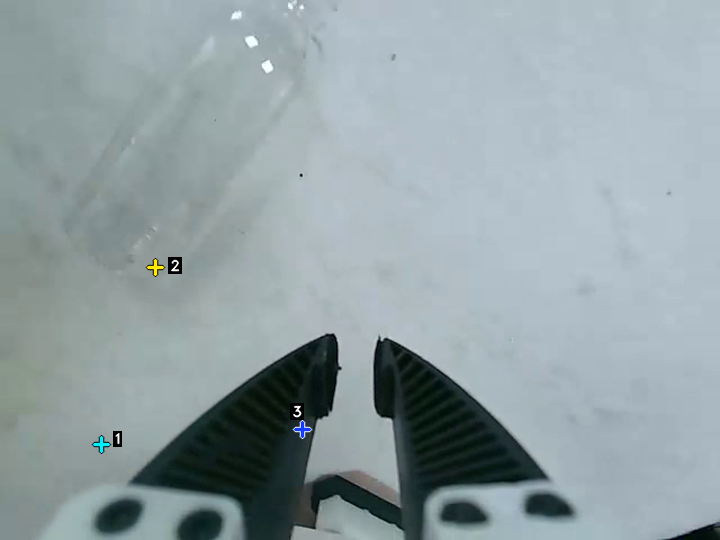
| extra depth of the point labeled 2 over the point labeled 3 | 9.2 centimeters |
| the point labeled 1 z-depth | 24.0 centimeters |
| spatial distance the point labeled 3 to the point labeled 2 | 12.2 centimeters |
